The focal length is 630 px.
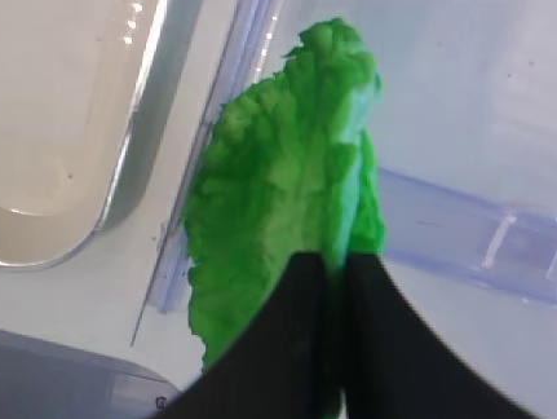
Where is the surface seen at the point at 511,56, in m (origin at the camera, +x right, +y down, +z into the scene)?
(0.086, -0.057, 0.226)

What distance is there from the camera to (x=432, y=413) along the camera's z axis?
6.7cm

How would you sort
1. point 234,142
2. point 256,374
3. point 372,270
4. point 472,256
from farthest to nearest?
point 472,256 → point 234,142 → point 372,270 → point 256,374

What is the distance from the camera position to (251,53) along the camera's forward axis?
22.3cm

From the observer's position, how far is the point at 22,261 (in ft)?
0.717

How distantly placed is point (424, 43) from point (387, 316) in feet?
0.513

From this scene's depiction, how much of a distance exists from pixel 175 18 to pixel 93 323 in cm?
12.0

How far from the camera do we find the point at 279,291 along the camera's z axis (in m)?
0.102

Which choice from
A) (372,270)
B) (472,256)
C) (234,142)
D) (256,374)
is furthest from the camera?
(472,256)

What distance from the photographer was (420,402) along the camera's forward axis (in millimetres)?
69

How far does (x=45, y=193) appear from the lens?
0.234 m

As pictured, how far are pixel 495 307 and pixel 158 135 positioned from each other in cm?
15.1

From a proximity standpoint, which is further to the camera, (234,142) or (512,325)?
(512,325)

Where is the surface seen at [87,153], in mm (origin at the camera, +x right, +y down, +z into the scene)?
(-67, -20, 230)

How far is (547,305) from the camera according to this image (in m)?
0.258

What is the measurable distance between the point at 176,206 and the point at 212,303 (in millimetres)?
52

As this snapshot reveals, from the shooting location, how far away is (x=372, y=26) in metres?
0.221

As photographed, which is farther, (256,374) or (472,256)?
(472,256)

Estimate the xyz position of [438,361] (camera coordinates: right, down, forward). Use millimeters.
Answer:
(20, 19, 80)

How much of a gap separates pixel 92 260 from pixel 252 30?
104 mm

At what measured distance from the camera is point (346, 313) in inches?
4.19

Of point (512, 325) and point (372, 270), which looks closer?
point (372, 270)

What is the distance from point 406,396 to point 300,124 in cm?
11.2
